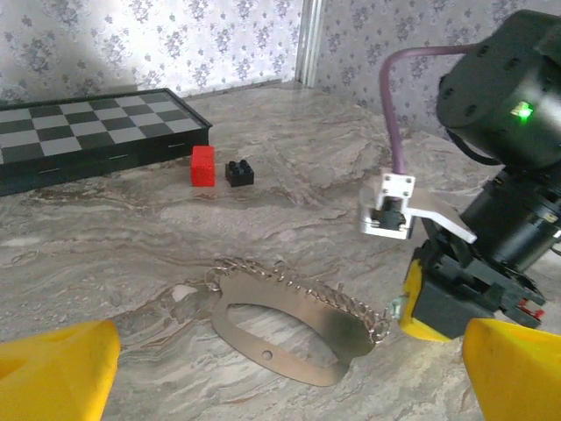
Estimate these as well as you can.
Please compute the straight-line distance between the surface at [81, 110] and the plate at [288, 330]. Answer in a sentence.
As the crow flies, the surface at [81, 110] to the plate at [288, 330] is 17.9 inches.
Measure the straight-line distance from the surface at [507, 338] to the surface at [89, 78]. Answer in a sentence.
Taking depth into account, the surface at [507, 338] and the surface at [89, 78] are 26.9 inches apart.
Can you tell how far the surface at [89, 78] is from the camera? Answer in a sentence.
In camera coordinates, the surface at [89, 78] has a depth of 22.9 inches.
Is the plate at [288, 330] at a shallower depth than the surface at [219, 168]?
yes
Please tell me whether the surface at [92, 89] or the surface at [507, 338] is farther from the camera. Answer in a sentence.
Of the surface at [92, 89] and the surface at [507, 338], the more remote from the camera is the surface at [92, 89].
